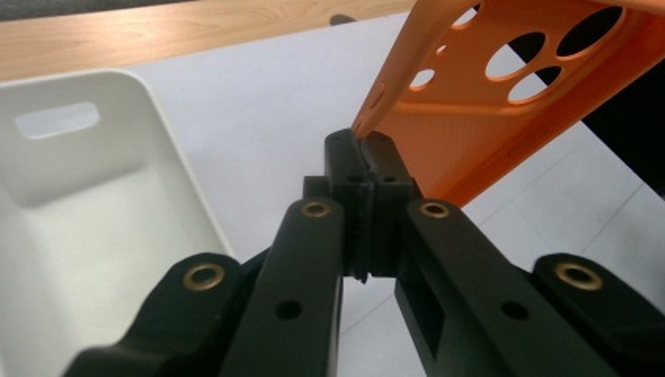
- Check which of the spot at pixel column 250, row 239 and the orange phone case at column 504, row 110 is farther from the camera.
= spot at pixel column 250, row 239
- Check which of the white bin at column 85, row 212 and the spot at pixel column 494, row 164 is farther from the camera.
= white bin at column 85, row 212
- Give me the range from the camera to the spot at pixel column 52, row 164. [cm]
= 22.2
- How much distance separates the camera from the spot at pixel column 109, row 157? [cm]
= 24.5
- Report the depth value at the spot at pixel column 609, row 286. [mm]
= 60
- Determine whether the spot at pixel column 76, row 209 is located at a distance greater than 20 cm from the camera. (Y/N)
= Y
